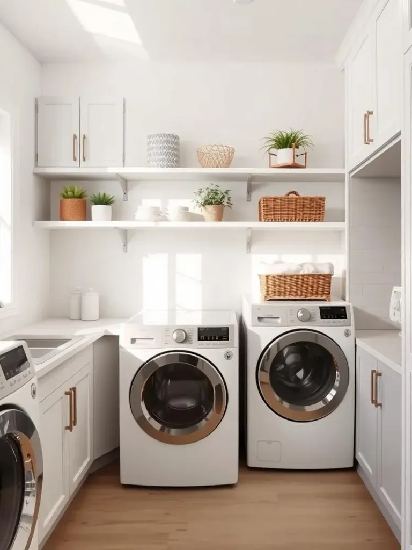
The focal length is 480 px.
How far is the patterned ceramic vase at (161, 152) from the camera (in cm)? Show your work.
Edges: (163, 133), (163, 168)
Actual span: about 22.6 cm
Span in the image = 168 - 133 = 35 px
Depth = focal length * actual span / span in the image = 480 * 22.6 / 35 = 309.9 cm
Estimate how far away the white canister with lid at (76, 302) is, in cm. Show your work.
Edges: (75, 289), (74, 320)
Actual span: about 20.3 cm
Span in the image = sqrt((75 - 74)^2 + (320 - 289)^2) = 31 px
Depth = focal length * actual span / span in the image = 480 * 20.3 / 31 = 314.3 cm
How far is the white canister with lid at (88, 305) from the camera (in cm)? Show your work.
Edges: (90, 289), (90, 321)
Actual span: about 20.7 cm
Span in the image = 321 - 289 = 32 px
Depth = focal length * actual span / span in the image = 480 * 20.7 / 32 = 310.5 cm
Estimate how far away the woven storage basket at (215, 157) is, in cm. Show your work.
Edges: (196, 155), (234, 155)
Actual span: about 24.3 cm
Span in the image = 234 - 196 = 38 px
Depth = focal length * actual span / span in the image = 480 * 24.3 / 38 = 306.9 cm
